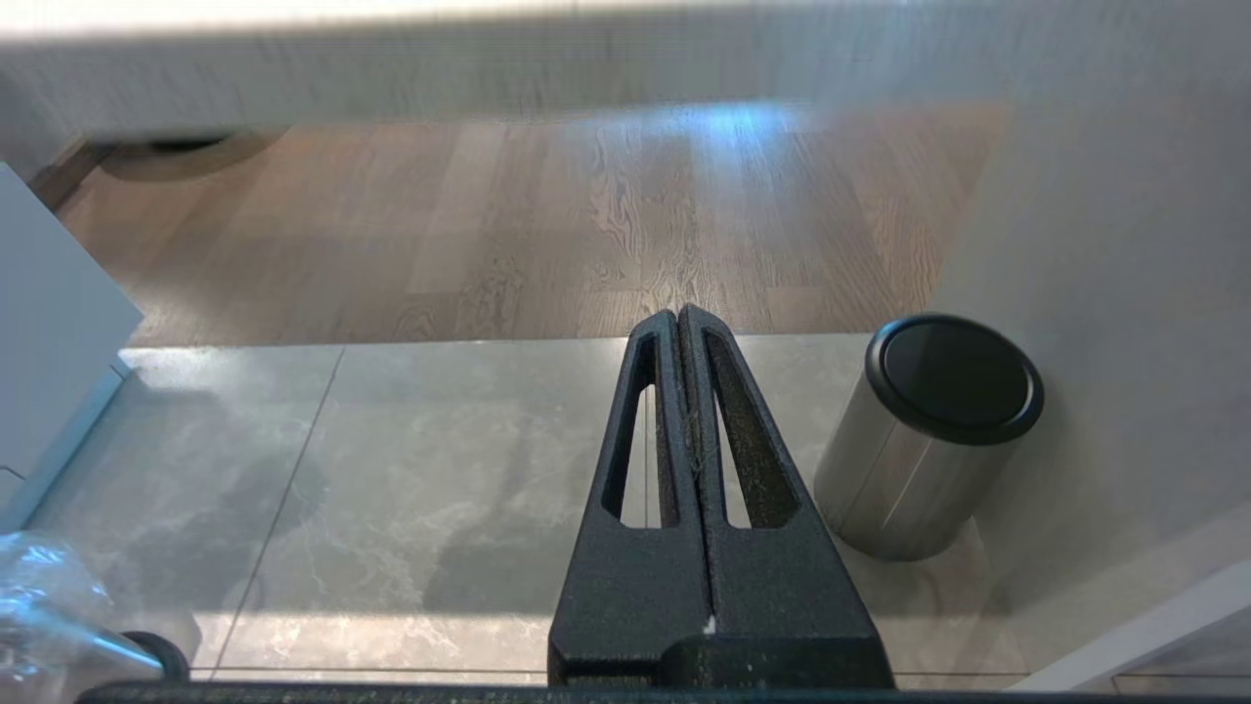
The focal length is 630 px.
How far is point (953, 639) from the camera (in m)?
0.782
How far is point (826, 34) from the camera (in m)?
0.187
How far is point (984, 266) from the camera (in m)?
0.854
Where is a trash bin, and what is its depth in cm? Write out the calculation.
Position in the image: (944, 407)
Edge pixels: (853, 390), (990, 484)
Apparent span = √((990 - 853)² + (484 - 390)²) = 166 px
Actual span ≈ 18.6 cm
Depth = focal length × actual span / apparent span = 630 × 18.6 / 166 = 70.6 cm
